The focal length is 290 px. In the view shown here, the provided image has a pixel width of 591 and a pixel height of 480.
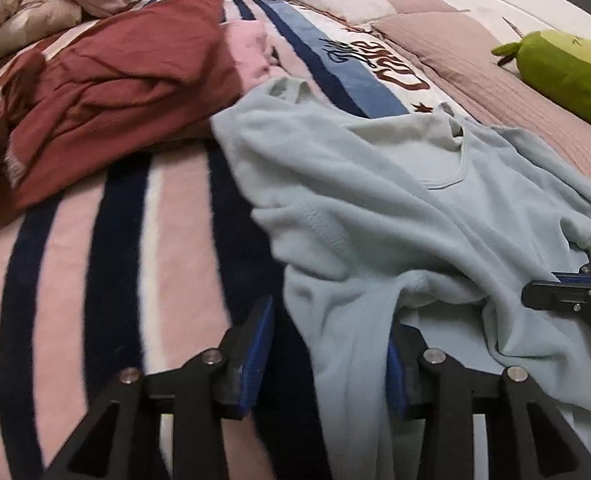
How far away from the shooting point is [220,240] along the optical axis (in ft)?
0.490

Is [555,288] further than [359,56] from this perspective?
No

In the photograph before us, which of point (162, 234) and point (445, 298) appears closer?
point (445, 298)

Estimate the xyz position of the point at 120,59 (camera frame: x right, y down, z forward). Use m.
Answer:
(-0.127, -0.123, 0.145)

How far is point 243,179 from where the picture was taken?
0.483ft

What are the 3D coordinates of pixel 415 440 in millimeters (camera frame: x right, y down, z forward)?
(45, 81, 87)

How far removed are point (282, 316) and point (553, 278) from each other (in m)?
0.169

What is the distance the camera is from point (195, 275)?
13.4 centimetres

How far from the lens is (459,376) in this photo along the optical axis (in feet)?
0.210

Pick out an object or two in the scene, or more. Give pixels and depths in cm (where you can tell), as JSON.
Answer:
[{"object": "striped blanket", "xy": [67, 267]}, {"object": "dark red garment", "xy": [105, 99], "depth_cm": 14.1}]

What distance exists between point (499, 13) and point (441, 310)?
89.5 cm

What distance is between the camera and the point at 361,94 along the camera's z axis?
0.299 metres

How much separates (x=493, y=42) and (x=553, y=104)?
0.766 feet

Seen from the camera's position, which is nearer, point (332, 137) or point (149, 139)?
point (332, 137)

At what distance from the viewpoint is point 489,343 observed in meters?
0.121

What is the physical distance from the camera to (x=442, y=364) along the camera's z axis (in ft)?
0.231

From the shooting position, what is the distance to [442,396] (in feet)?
0.193

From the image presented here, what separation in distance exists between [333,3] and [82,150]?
30.25 inches
